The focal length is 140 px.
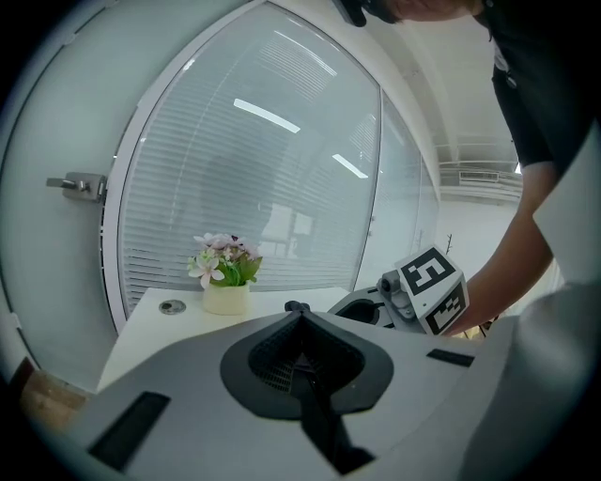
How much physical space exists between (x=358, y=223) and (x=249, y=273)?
2.041ft

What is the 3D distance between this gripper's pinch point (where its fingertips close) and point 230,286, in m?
0.273

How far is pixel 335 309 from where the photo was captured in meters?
0.196

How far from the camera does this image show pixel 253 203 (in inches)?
17.24

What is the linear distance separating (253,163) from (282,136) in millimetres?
157

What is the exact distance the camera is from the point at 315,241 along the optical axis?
601mm

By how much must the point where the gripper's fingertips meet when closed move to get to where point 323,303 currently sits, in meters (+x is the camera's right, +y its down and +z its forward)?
(0.076, 0.176, 0.387)

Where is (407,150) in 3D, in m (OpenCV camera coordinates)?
(1.024, -0.881, 1.042)

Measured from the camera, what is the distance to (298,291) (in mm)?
563

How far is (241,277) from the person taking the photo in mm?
341

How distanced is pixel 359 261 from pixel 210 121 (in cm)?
93.1

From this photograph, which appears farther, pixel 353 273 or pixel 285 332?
pixel 353 273

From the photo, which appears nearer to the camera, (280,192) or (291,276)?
(280,192)

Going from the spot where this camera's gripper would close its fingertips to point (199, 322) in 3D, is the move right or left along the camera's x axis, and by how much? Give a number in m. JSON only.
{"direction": "left", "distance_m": 0.231}

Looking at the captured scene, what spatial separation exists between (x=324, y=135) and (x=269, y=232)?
1.591 feet

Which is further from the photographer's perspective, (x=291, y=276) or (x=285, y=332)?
(x=291, y=276)

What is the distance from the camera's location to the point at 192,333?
0.215 m

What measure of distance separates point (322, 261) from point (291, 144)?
506 mm

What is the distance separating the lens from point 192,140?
0.976 feet

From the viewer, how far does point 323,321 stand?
89mm

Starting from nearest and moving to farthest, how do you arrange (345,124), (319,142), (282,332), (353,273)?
(282,332), (319,142), (345,124), (353,273)

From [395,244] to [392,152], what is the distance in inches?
29.30

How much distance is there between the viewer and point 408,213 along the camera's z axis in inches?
46.12

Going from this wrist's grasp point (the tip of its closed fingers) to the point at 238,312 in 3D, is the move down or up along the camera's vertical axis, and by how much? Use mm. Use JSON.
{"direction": "down", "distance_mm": 127}

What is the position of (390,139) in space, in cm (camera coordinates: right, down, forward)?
(67.9, -78.1, 83.7)

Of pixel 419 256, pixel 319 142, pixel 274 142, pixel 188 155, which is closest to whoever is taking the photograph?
pixel 419 256

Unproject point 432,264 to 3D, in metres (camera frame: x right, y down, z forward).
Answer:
(0.149, 0.026, 0.126)
